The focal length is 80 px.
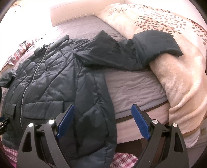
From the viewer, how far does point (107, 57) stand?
0.226m

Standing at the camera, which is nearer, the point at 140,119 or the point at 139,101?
the point at 140,119

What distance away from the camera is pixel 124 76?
8.55 inches

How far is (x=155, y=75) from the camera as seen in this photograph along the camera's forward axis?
21.5 centimetres

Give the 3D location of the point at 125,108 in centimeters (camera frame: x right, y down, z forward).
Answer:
(4.9, 5.3, 16.4)

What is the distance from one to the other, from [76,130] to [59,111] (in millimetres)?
49

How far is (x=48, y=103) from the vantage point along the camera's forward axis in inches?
5.59

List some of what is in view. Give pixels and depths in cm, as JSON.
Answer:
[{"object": "grey quilted mattress cover", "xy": [136, 88], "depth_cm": 19.5}]

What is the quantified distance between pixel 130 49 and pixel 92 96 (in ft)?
0.711

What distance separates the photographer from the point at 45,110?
131mm

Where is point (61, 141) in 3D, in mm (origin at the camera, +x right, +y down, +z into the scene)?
(-85, 118, 114)

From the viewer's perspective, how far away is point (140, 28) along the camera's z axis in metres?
0.301

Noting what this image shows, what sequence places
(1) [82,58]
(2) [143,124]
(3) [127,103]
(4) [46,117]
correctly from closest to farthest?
(2) [143,124]
(4) [46,117]
(3) [127,103]
(1) [82,58]

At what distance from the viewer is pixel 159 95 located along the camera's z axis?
176 mm

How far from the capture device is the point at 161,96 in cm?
17.4

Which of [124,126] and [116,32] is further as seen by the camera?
[116,32]

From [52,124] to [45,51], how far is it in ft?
1.346

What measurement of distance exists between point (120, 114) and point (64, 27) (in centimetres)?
104.5
